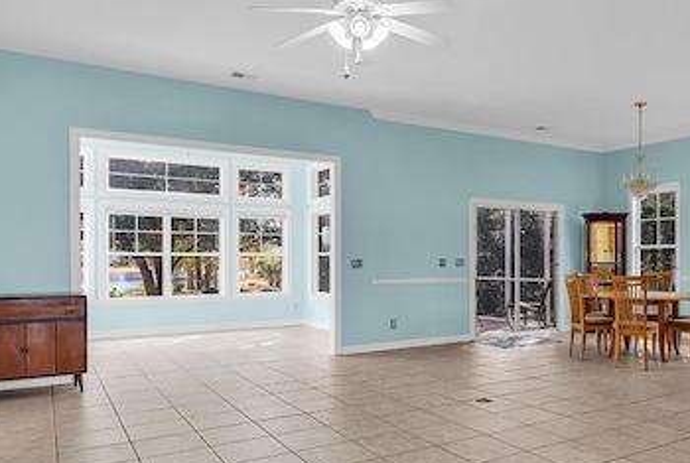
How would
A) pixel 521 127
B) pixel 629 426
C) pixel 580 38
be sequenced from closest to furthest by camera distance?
pixel 629 426
pixel 580 38
pixel 521 127

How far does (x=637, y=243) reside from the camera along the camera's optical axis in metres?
8.88

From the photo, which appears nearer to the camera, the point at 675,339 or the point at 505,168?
the point at 675,339

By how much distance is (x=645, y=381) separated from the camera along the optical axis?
532 centimetres

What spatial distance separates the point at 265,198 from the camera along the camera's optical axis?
10187 millimetres

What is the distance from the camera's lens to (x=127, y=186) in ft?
30.5

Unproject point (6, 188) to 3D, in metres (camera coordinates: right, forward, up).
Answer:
(-2.87, 5.75, 0.36)

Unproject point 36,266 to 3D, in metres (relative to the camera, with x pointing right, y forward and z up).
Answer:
(-2.67, 5.82, -0.32)

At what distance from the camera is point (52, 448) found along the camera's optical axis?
3.99 metres

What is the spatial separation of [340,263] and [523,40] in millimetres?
3338

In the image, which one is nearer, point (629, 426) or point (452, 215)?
point (629, 426)

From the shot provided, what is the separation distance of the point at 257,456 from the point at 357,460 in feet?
1.99

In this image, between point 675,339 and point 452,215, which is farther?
point 452,215

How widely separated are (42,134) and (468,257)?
5073 millimetres

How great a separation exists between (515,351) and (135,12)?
530 centimetres

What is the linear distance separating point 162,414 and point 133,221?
516 centimetres

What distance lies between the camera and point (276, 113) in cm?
694

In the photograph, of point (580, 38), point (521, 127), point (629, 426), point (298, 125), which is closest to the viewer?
point (629, 426)

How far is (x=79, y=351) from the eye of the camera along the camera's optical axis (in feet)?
18.2

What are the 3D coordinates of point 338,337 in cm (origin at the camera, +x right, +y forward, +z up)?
(-5, 720, -125)

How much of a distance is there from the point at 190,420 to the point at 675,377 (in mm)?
4340

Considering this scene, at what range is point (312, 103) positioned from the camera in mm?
7161

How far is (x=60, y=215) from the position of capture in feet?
19.4
